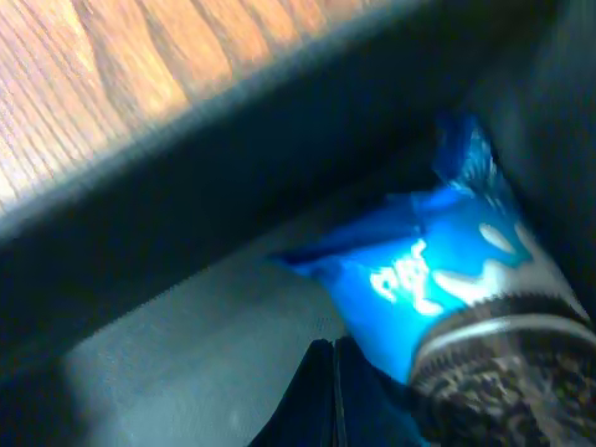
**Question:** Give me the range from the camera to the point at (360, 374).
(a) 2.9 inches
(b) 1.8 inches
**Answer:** (a) 2.9 inches

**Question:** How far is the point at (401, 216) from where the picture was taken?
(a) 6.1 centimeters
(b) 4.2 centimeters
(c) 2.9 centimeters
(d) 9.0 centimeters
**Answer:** (d) 9.0 centimeters

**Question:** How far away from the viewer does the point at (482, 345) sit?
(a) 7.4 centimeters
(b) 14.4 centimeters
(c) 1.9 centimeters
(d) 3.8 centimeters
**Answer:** (a) 7.4 centimeters

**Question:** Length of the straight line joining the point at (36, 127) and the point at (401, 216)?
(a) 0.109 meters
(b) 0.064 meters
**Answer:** (a) 0.109 meters

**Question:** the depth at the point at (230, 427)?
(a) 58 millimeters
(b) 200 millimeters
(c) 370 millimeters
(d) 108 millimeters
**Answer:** (d) 108 millimeters

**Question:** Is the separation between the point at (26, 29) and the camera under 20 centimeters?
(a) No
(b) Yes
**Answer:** (b) Yes

